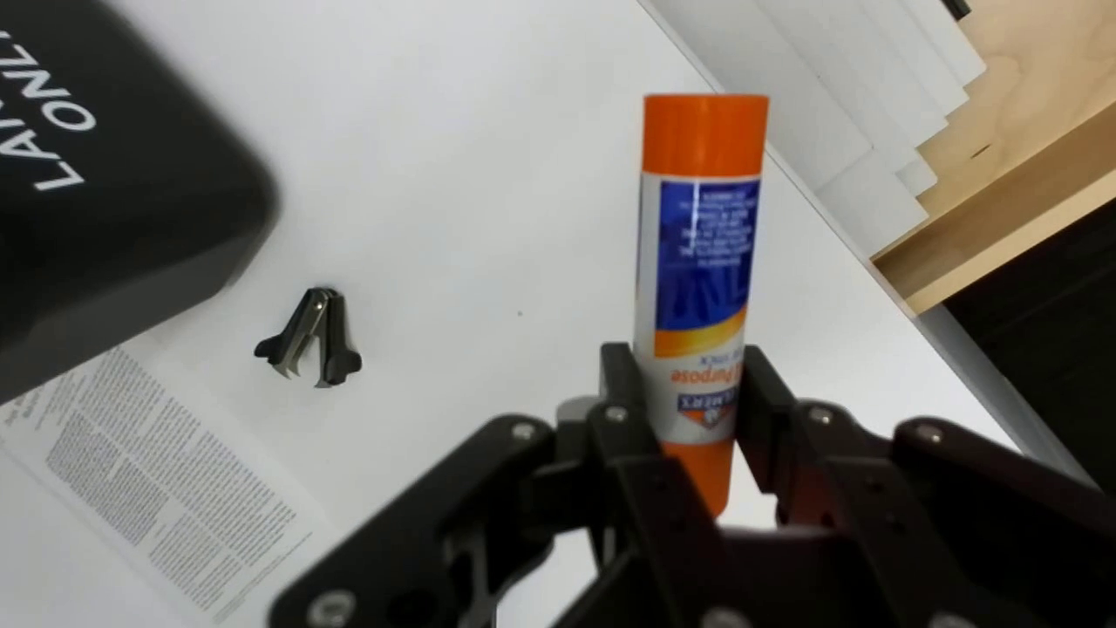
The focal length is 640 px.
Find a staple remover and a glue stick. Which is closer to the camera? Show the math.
Staple remover: pixel (334, 342), depth: about 37.0 cm
Glue stick: pixel (704, 253), depth: about 13.7 cm
Depths: 13.7 < 37.0
Closer to the camera: glue stick
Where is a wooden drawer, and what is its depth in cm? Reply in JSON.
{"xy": [1011, 218], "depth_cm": 33.8}
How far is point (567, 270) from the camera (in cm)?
32.5
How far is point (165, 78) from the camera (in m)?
0.323
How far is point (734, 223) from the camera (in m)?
0.136
